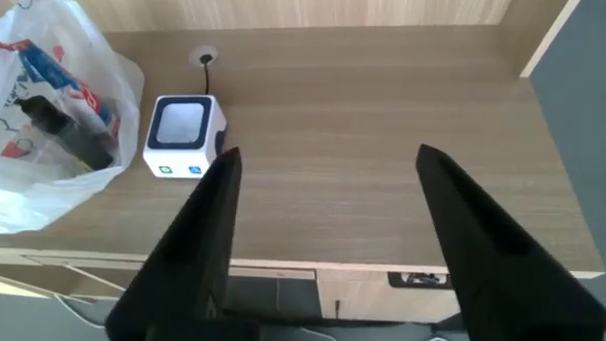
The point at (12, 290) vs the point at (88, 262): how much deeper into the scene is the first? I need it in m.
About 0.479 m.
Can you tell how far the point at (107, 212) is from the camera? I need it in m.
About 0.488 m.
I need to know: is the point at (194, 120) nearer the camera than the point at (224, 12) is?
Yes.
How far is the point at (118, 202) from me, looking through this camera? I need it in m.
About 0.497 m.
From where this photo was taken, how far away is the point at (88, 10)? I need it in m.
About 0.668 m.
The point at (107, 212) from the point at (12, 290), distance? I need it in m.
About 0.828 m.
